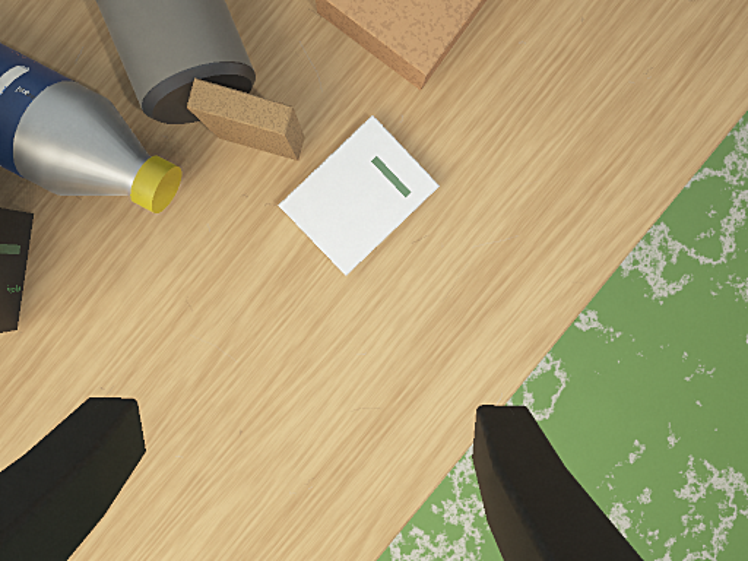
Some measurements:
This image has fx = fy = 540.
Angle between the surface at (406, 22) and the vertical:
90°
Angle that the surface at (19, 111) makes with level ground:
4°
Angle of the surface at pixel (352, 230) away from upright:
90°
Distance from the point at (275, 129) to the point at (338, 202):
6.9 centimeters
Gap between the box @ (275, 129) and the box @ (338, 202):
1.3 centimeters
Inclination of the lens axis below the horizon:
88°
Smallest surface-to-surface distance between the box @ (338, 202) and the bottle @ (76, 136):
5.8 centimeters
